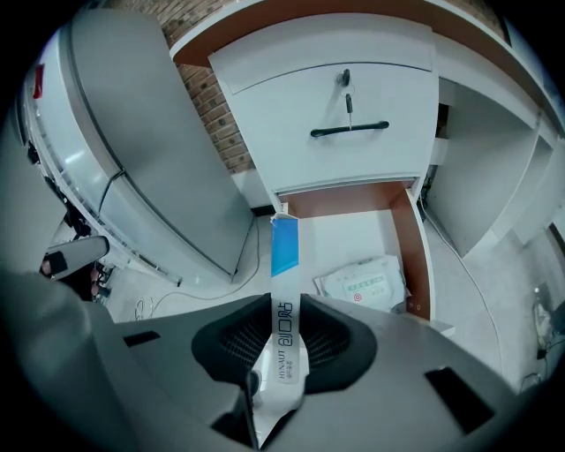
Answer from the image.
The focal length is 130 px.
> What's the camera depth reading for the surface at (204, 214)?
approximately 56.4 cm
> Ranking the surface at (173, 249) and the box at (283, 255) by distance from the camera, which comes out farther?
the surface at (173, 249)
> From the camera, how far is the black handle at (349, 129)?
approximately 15.5 cm
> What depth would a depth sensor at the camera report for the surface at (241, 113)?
approximately 17.2 cm
